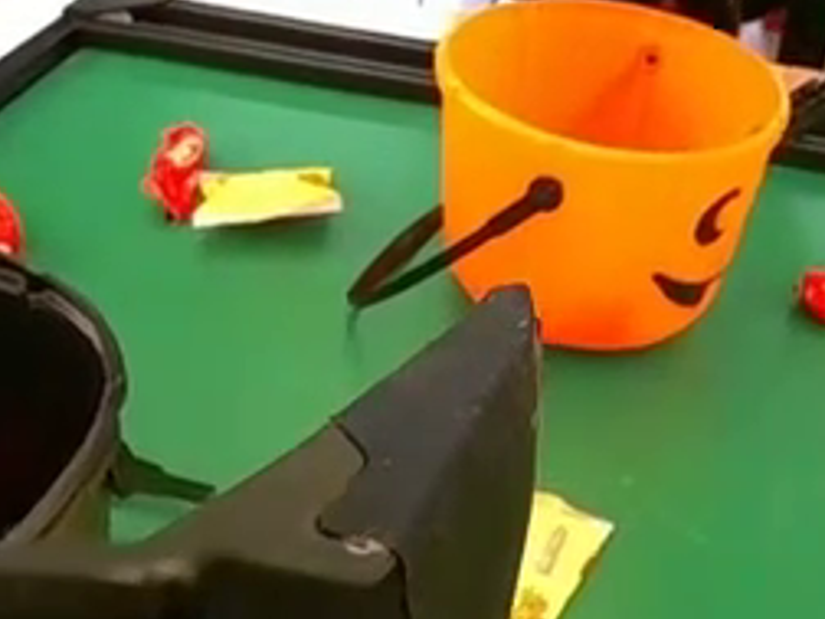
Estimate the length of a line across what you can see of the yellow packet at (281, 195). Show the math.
True size ~ 7.5 cm
Edge pixels: (199, 202), (336, 192)
Size in pixels = sqrt((336 - 199)**2 + (202 - 192)**2) = 137 px
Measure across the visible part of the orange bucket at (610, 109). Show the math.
True size ~ 14.9 cm
Edge pixels: (443, 133), (736, 237)
Size in pixels = sqrt((736 - 443)**2 + (237 - 133)**2) = 311 px
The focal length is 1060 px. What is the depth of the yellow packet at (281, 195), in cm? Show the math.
Depth = focal length * true size / size in pixels = 1060 * 7.5 / 137 = 58.0 cm
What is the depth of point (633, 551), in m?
0.439
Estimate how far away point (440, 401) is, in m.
0.079
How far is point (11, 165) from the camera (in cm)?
62.0
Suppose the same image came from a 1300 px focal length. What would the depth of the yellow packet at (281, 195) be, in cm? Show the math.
Depth = focal length * true size / size in pixels = 1300 * 7.5 / 137 = 71.2 cm
